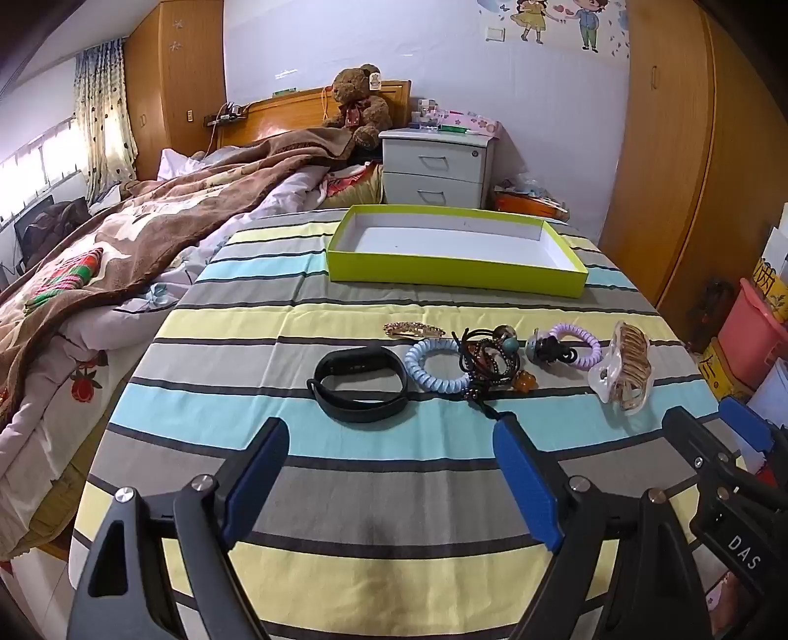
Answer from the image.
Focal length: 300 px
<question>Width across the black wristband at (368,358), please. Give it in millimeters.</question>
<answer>Close to 68 millimeters.</answer>
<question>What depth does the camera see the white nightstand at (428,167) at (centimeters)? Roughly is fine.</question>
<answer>Maybe 97 centimeters.</answer>
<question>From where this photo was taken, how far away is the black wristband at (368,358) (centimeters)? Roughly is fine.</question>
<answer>It's 21 centimeters away.</answer>
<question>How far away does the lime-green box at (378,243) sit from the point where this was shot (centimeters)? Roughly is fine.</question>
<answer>36 centimeters from the camera.</answer>
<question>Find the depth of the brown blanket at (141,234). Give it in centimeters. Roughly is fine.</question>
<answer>I'd estimate 58 centimeters.</answer>
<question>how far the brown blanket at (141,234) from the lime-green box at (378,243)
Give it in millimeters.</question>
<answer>Straight line: 712 millimeters.</answer>
